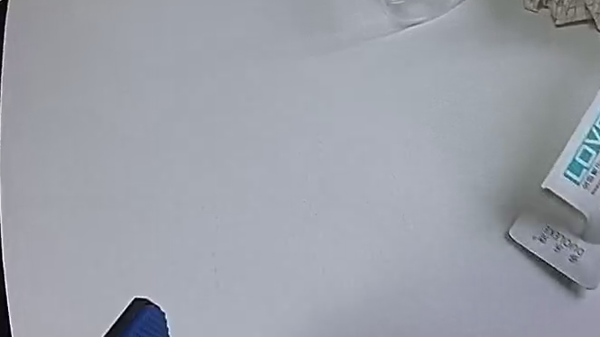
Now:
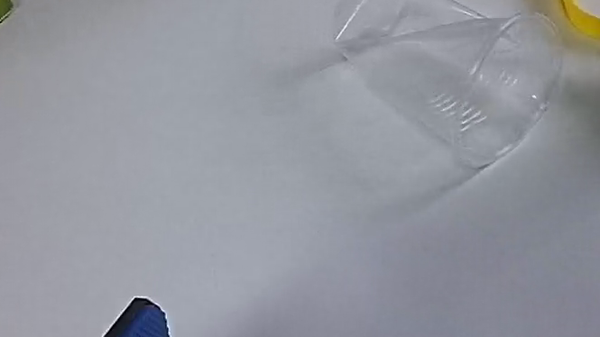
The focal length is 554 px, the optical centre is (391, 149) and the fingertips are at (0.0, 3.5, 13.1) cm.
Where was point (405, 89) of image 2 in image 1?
out of view
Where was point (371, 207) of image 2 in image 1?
[327, 44]
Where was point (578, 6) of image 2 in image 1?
out of view
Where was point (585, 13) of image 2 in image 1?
out of view
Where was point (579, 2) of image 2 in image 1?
out of view
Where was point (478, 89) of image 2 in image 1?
out of view
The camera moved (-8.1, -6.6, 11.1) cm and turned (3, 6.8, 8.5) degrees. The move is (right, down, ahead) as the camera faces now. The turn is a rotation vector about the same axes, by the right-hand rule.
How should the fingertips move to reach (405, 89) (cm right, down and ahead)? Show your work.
In image 1: out of view, so can't triangulate
Depth by eye ≈ 27.0 cm
Right of the camera = (x − centre x) × depth / focal length = (405 − 391) × 27.0 / 554 = 0.7 cm
Down from the camera = (y − centre y) × depth / focal length = (89 − 149) × 27.0 / 554 = -2.9 cm
Offset = (right, down, depth) − fingertips = (0.7, -2.9, 27.0) − (0.0, 3.5, 13.1) = (0.7, -6.4, 13.9) cm
Between the fingers? no
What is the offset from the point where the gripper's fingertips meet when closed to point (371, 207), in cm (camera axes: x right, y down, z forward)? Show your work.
In image 1: (327, 44)
Lens distortion: small
Corrected for the turn = (327, 44) rotated by (-3, -6.8, -8.5) degrees = (247, 87)
Parallax in x = 247 − 371 = -124 px
Pixels from centre = 247 − 391 = -144 px
Depth = (focal length × move right − pixels from centre × move ahead) / parallax = (554 × (-8.1) − (-144) × 11.1) / (-124) = (-4487.4 − (-1598.4)) / (-124) = -2889 / (-124) = 23.3 cm
Right of the camera = (x − centre x) × depth / focal length = (371 − 391) × 23.3 / 554 = -0.8 cm
Down from the camera = (y − centre y) × depth / focal length = (207 − 149) × 23.3 / 554 = 2.4 cm
Offset = (right, down, depth) − fingertips = (-0.8, 2.4, 23.3) − (0.0, 3.5, 13.1) = (-0.8, -1.1, 10.2) cm
Between the fingers? no
